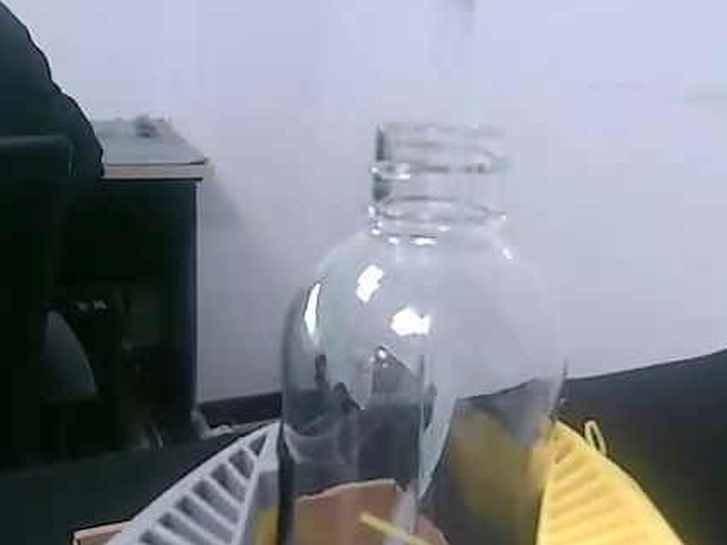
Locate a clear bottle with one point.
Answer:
(419, 333)

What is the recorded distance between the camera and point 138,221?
157.2cm

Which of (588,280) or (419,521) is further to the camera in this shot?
(588,280)

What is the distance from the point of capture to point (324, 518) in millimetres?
109

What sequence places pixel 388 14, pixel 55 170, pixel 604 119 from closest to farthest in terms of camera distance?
pixel 55 170 → pixel 604 119 → pixel 388 14

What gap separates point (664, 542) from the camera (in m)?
0.095

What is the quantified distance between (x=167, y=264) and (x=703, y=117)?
3.738 ft

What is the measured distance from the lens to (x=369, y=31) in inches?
52.69

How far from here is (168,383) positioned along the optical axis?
1.678 metres

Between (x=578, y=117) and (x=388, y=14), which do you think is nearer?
(x=578, y=117)

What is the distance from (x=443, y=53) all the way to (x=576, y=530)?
1111 millimetres

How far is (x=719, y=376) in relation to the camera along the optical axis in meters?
0.702

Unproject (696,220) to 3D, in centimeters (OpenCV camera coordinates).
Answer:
(33.1, -5.2, 76.7)

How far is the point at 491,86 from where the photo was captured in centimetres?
104.9

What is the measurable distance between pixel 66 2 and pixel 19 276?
1.197 m

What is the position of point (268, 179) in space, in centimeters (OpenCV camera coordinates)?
(-20.8, -20.4, 172.6)

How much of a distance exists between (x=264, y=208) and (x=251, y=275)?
6.36 inches

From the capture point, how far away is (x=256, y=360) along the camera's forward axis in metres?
1.855
